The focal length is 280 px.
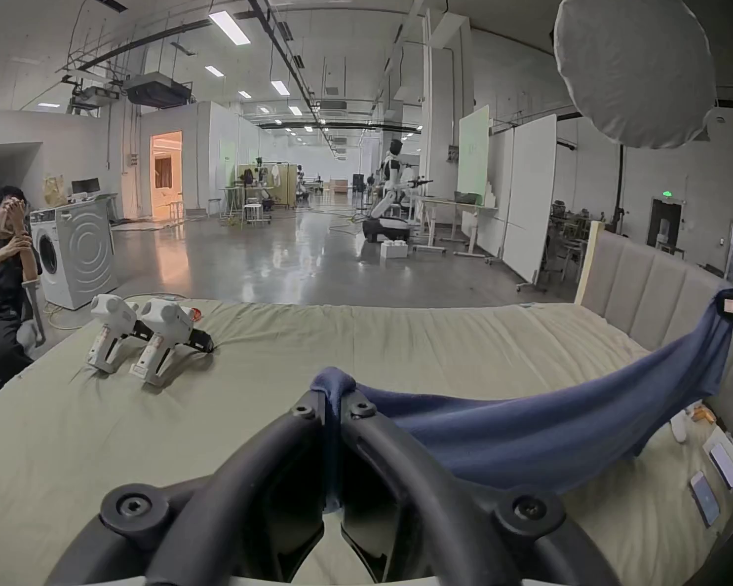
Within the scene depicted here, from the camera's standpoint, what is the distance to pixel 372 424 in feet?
0.27

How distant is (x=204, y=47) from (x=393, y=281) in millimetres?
6543

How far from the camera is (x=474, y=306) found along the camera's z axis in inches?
87.75

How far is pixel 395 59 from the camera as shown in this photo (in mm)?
5040

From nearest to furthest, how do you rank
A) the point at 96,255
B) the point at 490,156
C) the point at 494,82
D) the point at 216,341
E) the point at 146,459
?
the point at 146,459 → the point at 216,341 → the point at 96,255 → the point at 490,156 → the point at 494,82

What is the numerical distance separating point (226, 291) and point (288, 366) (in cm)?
186.4

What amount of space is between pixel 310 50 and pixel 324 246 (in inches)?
214.15

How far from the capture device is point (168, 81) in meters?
3.77

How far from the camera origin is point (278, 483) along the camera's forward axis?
2.46 inches

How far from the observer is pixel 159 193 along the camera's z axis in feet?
17.60

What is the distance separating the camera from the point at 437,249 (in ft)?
12.50

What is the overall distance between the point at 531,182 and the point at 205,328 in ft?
10.47

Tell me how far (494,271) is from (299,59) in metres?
6.72

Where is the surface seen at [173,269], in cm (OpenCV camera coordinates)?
(-214.0, -23.1, 260.1)

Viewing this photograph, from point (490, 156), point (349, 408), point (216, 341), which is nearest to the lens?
point (349, 408)

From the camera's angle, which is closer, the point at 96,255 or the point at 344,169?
the point at 96,255

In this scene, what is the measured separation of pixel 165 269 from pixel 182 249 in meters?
0.94

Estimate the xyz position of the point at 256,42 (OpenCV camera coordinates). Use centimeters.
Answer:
(-219.9, -540.4, 403.0)

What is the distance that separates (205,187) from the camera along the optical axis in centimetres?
546.9

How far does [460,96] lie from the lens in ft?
15.50

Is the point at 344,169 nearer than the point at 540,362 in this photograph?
No

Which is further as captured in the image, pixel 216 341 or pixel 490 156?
pixel 490 156

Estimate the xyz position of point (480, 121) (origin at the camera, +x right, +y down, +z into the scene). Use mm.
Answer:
(1665, -2337, 3227)
